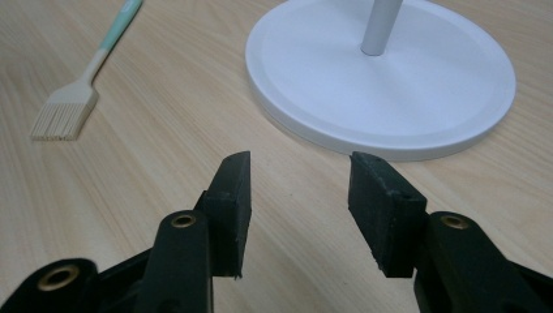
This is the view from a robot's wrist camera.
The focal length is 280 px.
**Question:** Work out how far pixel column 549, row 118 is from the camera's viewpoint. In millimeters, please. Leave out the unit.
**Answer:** 202

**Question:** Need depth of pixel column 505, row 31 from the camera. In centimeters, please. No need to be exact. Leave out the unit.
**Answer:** 27

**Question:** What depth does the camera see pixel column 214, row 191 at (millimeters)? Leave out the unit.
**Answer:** 74

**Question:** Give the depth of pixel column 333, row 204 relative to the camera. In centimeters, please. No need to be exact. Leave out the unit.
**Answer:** 16

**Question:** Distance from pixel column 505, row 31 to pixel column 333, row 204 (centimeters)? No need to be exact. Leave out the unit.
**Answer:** 26

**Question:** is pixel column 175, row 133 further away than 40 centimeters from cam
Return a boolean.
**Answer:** false

